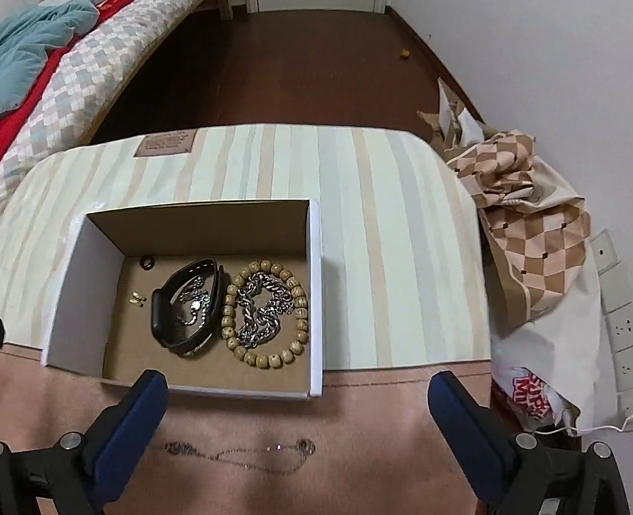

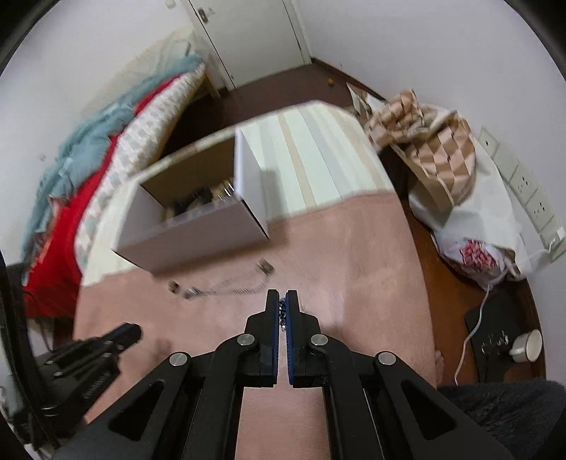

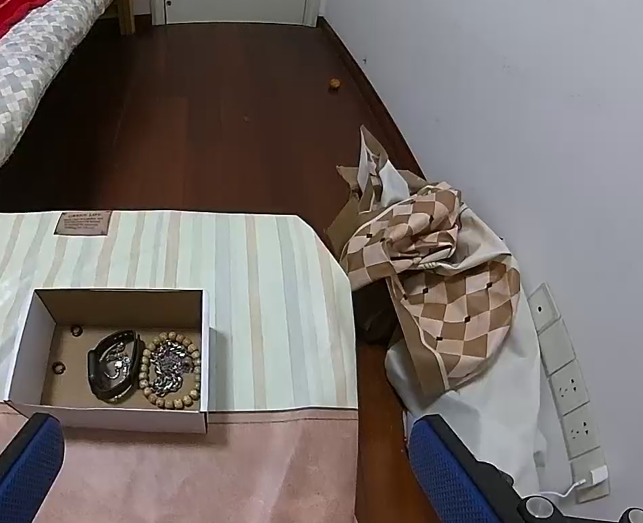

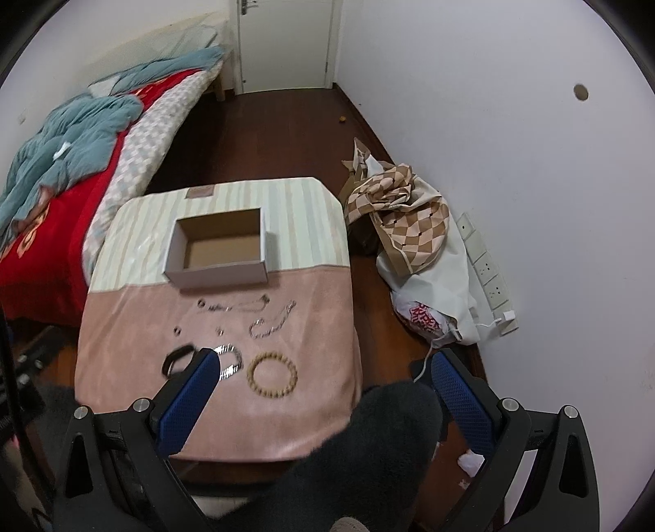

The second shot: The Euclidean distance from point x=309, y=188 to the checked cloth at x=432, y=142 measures 55.3 centimetres.
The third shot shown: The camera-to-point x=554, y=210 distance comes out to 76.2 centimetres.
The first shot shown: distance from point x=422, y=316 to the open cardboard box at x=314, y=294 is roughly 11.3 centimetres
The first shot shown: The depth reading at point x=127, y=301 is 23.3 centimetres.
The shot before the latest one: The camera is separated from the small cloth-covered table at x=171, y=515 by 30.2 centimetres.
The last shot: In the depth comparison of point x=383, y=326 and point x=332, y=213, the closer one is point x=332, y=213.
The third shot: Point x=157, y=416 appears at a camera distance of 30.6 centimetres.
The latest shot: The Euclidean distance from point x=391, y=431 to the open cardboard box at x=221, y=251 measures 43.0 centimetres.
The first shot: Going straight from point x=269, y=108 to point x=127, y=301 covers 102.3 centimetres.
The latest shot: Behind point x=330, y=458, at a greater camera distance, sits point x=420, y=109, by 63.2 centimetres.
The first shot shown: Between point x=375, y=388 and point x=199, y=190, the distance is 23.9 centimetres.
